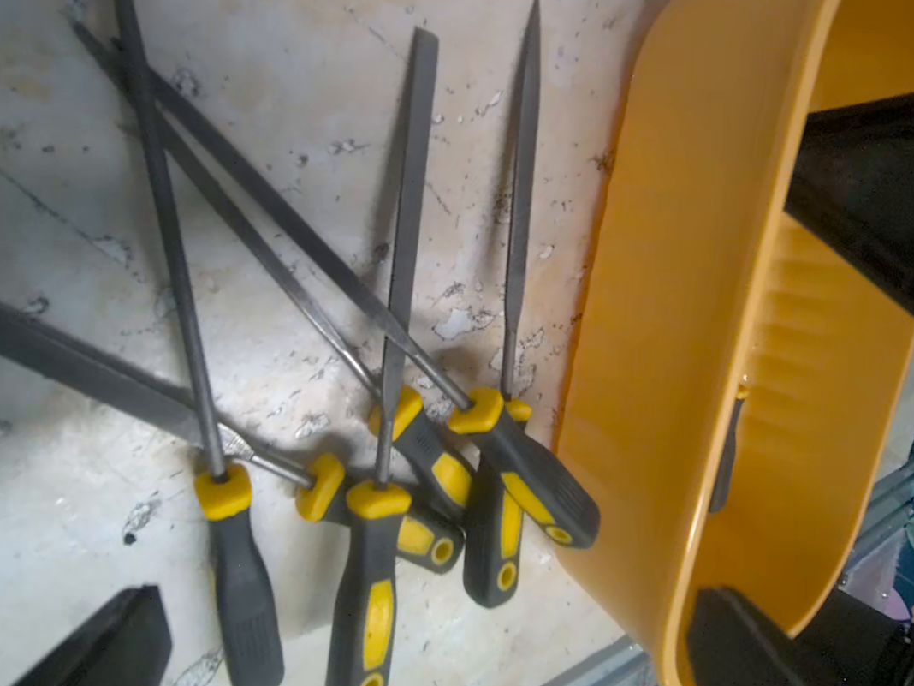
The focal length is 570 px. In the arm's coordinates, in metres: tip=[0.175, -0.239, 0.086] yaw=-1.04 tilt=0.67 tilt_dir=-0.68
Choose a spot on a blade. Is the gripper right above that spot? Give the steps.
Blade: at (530, 43)
Spot straight below the gripper: (267, 431)
Offset right in the image ≈ 0.087 m
Offset up in the image ≈ 0.097 m
Image right, in the arm's axes = (cos(yaw), sin(yaw)) = (cos(-1.04), sin(-1.04)) = (0.506, -0.862)
Image up, in the arm's axes = (-sin(yaw), cos(yaw)) = (0.862, 0.506)
Move = offset right × image right + offset up × image up = 0.087 × (0.506, -0.862) + 0.097 × (0.862, 0.506) = (0.128, -0.026) m
Goal = tip + move = (0.175, -0.239) + (0.128, -0.026) = (0.303, -0.265) m
Distance to move = √(0.128² + (-0.026)²) = 0.131 m
Lined up (within 0.02 m)? 0.131 ≥ 0.02, so no
